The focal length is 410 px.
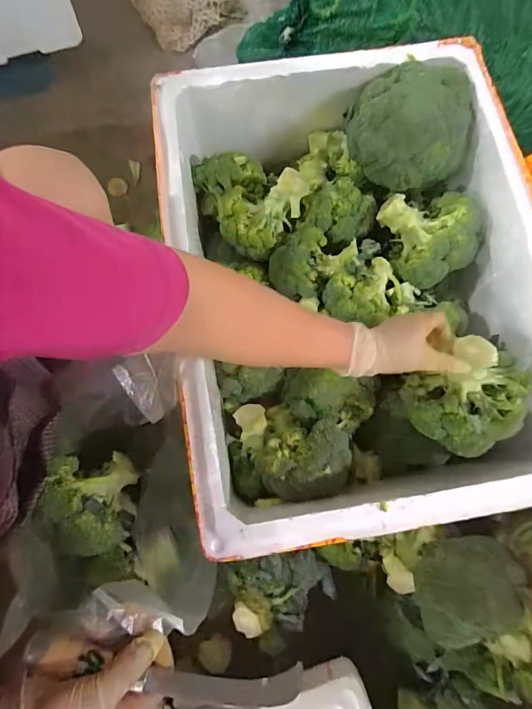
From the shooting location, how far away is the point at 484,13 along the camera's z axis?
61.5 centimetres

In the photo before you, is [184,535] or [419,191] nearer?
[184,535]

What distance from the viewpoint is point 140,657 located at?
293 mm

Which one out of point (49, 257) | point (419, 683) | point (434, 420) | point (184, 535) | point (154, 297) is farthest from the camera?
point (419, 683)

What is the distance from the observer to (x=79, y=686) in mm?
281

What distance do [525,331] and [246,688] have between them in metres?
0.485

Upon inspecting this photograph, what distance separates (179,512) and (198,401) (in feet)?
0.751

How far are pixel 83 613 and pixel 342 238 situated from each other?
518 mm

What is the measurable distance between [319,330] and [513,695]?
0.559 metres

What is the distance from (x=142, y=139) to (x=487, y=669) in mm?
1074

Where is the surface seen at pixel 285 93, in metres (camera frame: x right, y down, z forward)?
(0.027, -0.354, 0.558)

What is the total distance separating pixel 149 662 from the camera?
11.60 inches

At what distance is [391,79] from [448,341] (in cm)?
34.9

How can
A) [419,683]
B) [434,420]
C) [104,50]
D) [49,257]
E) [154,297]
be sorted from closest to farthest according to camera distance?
[49,257] < [154,297] < [434,420] < [419,683] < [104,50]

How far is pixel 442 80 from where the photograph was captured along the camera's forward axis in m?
0.503

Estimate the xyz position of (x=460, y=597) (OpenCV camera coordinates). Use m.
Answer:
(0.223, 0.279, 0.473)

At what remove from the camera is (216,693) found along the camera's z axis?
0.301 m

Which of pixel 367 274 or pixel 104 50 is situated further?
pixel 104 50

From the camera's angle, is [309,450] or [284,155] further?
[284,155]

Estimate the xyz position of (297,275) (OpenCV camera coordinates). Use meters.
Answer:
(0.042, -0.106, 0.557)

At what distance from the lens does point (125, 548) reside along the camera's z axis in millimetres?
542

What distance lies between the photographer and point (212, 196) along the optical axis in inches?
25.81

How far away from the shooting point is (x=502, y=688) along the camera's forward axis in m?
0.538
